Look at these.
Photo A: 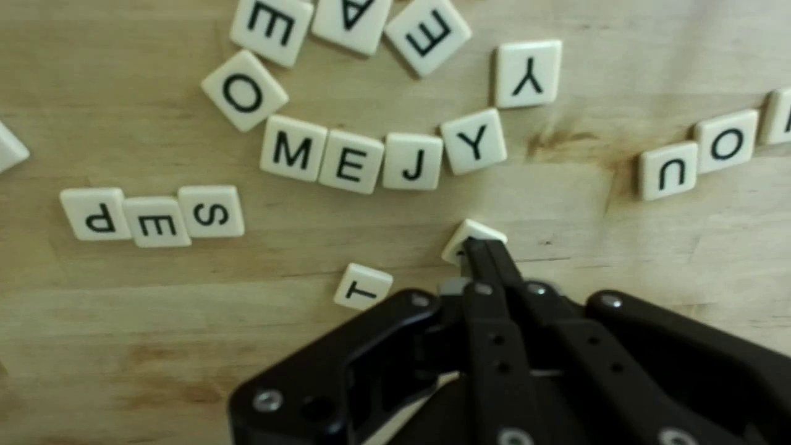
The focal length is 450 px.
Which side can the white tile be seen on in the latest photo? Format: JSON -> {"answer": "left"}
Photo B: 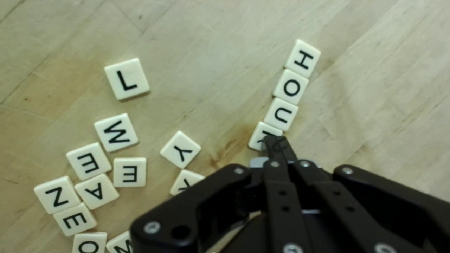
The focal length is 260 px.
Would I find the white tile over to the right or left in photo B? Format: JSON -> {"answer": "left"}
